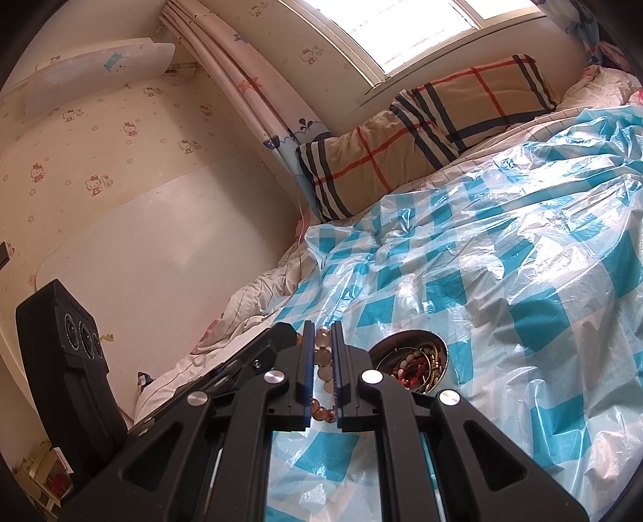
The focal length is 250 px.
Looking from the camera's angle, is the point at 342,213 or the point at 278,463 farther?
the point at 342,213

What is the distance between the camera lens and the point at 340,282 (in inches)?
22.46

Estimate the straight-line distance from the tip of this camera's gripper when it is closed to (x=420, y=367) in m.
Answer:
0.149

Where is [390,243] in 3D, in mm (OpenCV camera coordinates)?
(169, -65, 604)

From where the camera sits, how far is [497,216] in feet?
1.134

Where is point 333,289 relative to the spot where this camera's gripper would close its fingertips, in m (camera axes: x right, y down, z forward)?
(0.023, 0.007, 0.419)

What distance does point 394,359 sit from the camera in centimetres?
25.4

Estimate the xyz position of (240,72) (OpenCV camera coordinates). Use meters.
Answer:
(-0.417, -1.004, 0.910)

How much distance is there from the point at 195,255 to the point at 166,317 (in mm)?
285

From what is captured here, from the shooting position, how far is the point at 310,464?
0.636 feet

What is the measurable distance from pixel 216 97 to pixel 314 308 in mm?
1496

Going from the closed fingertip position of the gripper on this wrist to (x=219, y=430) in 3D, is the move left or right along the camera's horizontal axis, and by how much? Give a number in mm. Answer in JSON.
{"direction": "left", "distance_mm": 34}

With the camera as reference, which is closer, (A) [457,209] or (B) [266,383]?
(B) [266,383]

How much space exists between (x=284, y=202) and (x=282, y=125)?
45.7 cm

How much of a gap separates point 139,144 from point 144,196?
0.314 m

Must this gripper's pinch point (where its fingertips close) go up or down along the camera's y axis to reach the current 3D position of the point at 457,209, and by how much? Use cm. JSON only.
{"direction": "up", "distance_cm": 17.5}

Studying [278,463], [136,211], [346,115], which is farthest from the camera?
[346,115]

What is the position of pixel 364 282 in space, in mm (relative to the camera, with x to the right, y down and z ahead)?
(90, 27, 532)

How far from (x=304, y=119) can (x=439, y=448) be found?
1.265 meters

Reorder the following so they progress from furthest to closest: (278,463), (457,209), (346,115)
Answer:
(346,115) > (457,209) > (278,463)

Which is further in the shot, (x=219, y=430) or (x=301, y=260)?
(x=301, y=260)

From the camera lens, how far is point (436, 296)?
1.035ft

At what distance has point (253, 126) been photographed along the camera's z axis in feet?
3.245

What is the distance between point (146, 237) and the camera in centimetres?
76.9

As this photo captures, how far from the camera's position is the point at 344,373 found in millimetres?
84

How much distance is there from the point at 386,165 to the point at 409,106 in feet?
0.918

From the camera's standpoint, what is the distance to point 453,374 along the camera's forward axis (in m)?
0.209
